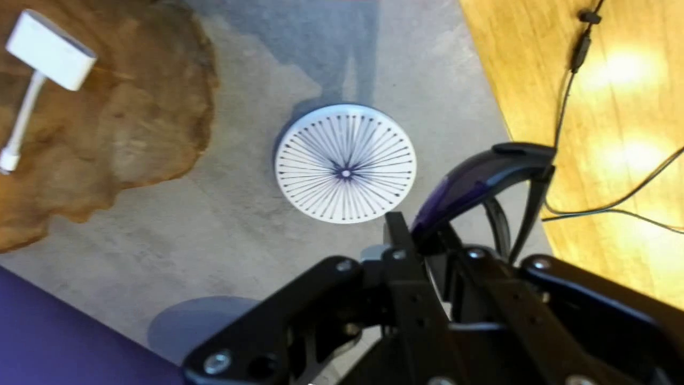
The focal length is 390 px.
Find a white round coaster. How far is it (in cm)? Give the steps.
Location: (346, 160)
Edges: (273, 163), (416, 163)
Size in pixels = 416 - 273 = 143 px
Physical size ≈ 10.3 cm
Depth = focal length * physical size / size in pixels = 390 * 10.3 / 143 = 28.1 cm
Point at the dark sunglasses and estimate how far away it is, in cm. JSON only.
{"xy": [478, 182], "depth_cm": 13.1}
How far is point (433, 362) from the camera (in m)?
0.07
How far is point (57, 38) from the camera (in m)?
0.21
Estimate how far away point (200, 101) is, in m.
0.21
